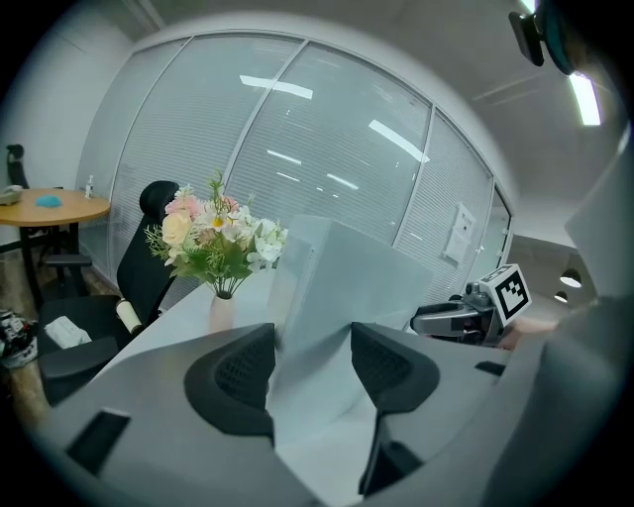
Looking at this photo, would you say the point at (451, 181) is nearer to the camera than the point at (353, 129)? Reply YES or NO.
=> NO
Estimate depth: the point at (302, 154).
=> Its depth is about 76.5 cm.
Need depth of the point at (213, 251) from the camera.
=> It's 16.7 cm away.
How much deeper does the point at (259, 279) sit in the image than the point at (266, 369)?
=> About 59.3 cm further away.
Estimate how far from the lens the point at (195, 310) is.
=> 33.5 cm or so.
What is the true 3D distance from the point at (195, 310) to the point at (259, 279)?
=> Close to 34.2 cm.
